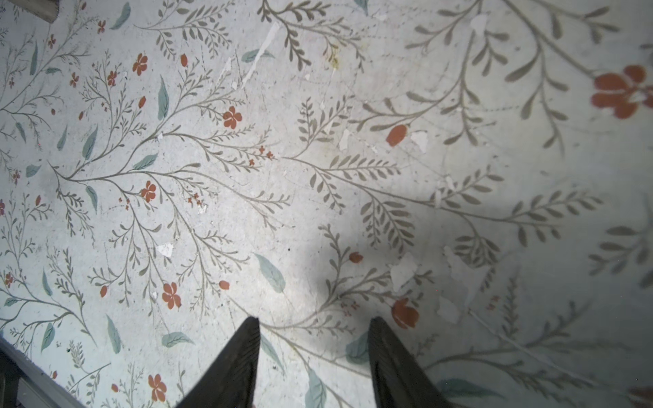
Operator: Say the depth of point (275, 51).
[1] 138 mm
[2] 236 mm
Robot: 1
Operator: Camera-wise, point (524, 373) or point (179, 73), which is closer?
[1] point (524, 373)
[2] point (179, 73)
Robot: 1
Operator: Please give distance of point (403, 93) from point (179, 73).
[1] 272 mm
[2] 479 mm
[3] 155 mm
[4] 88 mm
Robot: 3
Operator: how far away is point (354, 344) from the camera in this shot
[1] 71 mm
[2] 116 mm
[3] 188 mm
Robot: 2
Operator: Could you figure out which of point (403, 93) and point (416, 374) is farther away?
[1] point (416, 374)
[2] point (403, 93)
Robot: 2
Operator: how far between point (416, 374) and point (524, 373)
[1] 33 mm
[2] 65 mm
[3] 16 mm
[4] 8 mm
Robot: 2
